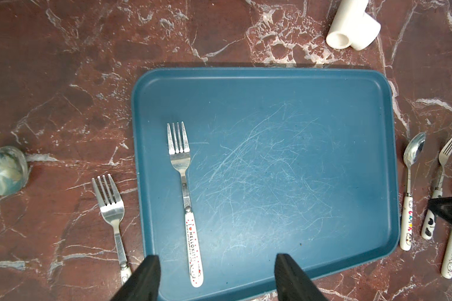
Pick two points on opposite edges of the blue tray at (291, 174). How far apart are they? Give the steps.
Real size ≈ 27.2 cm
Edges: (259, 68), (274, 288)
Size in pixels = sqrt((274 - 259)^2 + (288 - 68)^2) = 221 px
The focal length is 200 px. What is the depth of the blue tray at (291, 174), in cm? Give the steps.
Depth = focal length * real size / size in pixels = 200 * 27.2 / 221 = 24.6 cm
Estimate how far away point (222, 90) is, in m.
0.25
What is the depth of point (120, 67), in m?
0.23
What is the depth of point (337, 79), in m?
0.29
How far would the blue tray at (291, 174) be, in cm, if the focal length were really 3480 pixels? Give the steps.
Depth = focal length * real size / size in pixels = 3480 * 27.2 / 221 = 428.3 cm
